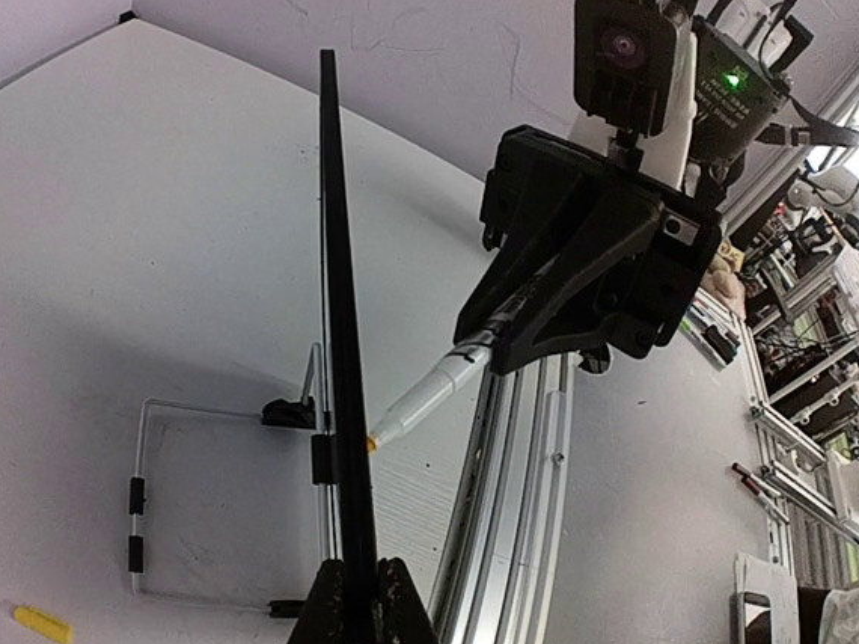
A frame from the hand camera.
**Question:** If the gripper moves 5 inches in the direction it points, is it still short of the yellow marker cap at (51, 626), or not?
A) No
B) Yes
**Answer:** A

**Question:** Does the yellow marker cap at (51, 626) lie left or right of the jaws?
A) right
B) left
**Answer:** B

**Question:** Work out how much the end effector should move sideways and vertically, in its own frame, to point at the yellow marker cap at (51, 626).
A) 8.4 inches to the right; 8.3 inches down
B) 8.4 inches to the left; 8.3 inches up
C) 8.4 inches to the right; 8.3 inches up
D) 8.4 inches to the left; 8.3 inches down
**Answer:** D

